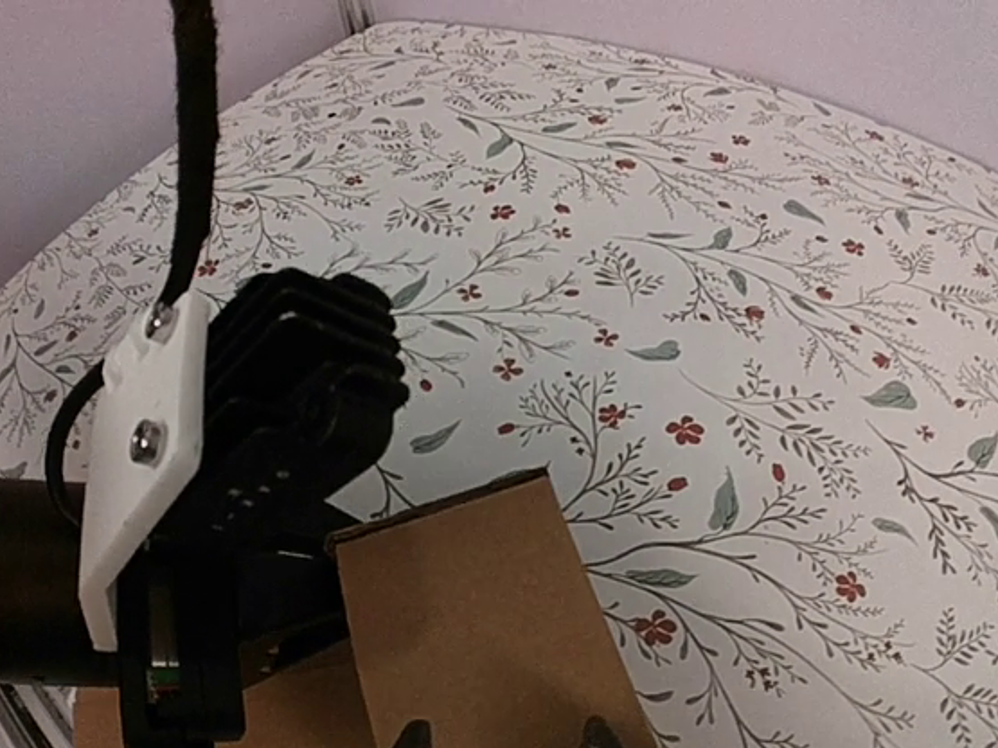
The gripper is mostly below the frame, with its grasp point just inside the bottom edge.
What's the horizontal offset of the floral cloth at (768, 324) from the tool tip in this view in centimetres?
right: 15.0 cm
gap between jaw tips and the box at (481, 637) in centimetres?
~4.2 cm
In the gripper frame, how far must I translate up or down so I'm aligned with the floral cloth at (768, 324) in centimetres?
up: 0.8 cm
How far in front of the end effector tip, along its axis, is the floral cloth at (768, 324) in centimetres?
~24.5 cm
